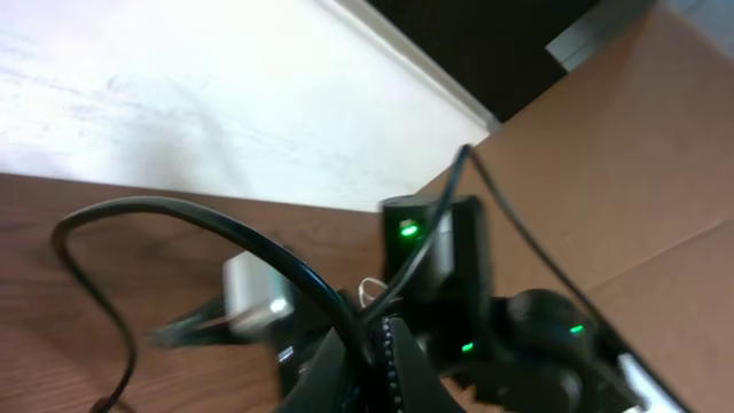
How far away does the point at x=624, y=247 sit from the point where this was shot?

Maybe 75.3 cm.

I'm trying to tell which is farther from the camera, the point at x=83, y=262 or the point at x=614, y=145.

The point at x=614, y=145 is the farther one.

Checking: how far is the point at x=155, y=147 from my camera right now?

About 47.9 cm from the camera.

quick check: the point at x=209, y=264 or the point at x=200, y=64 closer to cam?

The point at x=200, y=64 is nearer the lens.

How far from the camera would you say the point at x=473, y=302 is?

It's 22.0 cm away.

